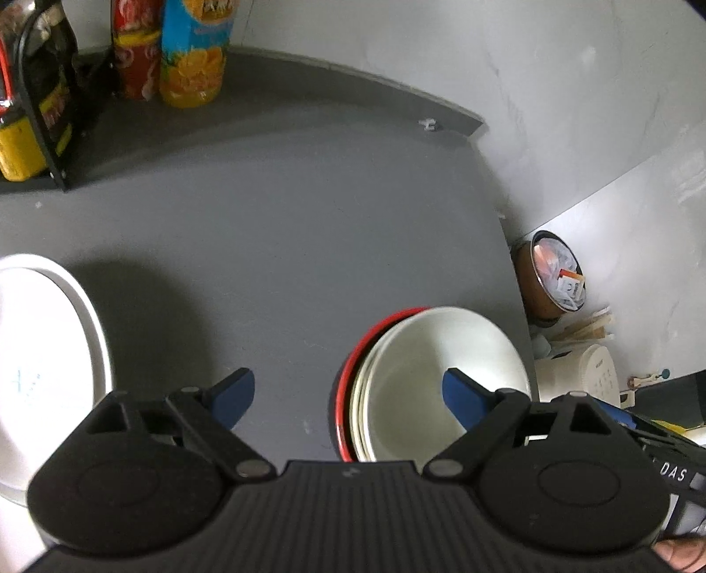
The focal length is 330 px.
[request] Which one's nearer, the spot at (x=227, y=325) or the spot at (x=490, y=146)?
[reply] spot at (x=227, y=325)
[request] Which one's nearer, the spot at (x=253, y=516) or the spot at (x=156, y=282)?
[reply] spot at (x=253, y=516)
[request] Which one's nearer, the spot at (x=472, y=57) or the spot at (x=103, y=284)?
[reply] spot at (x=103, y=284)
